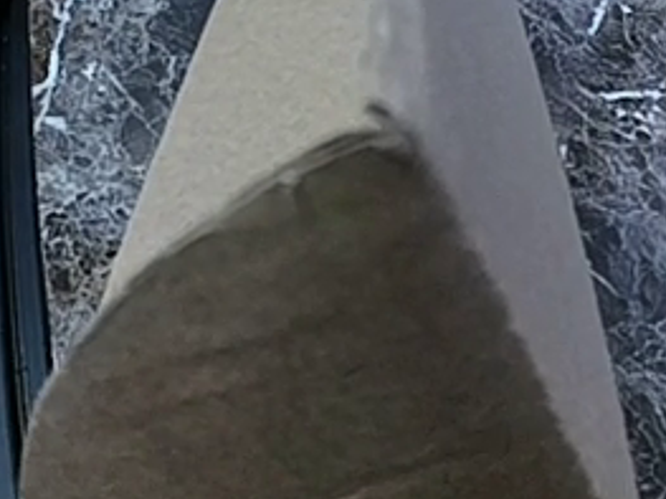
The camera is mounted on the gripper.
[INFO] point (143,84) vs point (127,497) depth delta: 14.6 in.
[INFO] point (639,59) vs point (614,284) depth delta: 3.8 in.
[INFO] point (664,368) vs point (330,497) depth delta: 11.2 in.
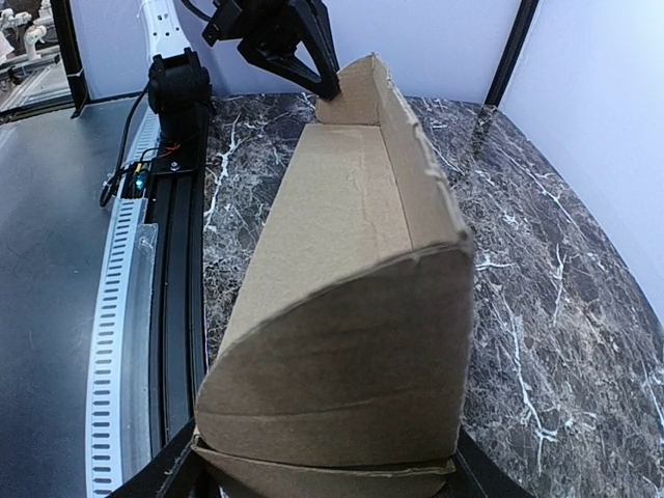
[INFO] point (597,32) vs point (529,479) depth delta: 16.9 in.
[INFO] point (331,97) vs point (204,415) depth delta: 7.3 in.
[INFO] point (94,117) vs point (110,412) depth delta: 12.0 in.
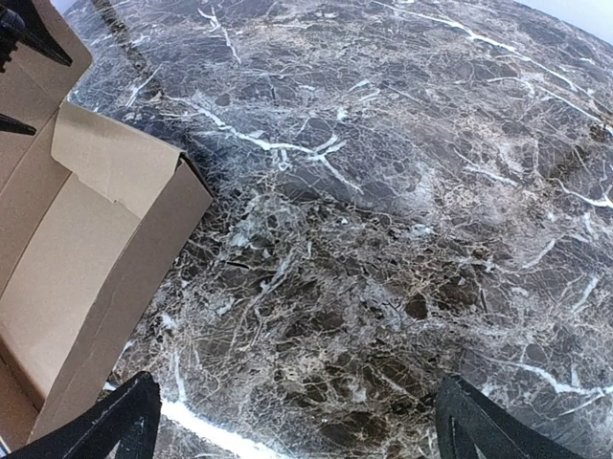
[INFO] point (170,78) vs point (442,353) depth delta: 5.2 in.
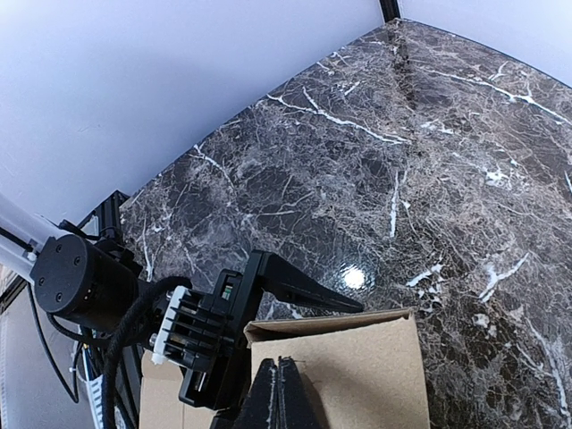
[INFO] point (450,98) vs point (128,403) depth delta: 2.5 in.
